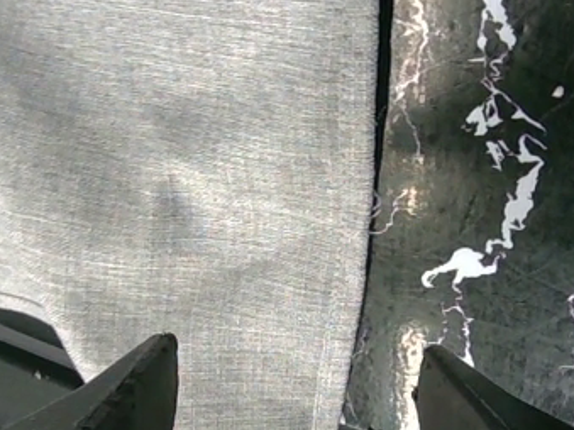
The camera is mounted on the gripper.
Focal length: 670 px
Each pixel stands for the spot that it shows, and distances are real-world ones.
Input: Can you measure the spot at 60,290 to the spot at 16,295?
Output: 115 millimetres
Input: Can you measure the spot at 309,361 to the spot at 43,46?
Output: 134 millimetres
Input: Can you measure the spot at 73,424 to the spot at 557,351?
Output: 132 millimetres
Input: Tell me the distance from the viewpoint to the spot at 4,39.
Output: 218 millimetres
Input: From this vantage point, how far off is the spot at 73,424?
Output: 94 millimetres
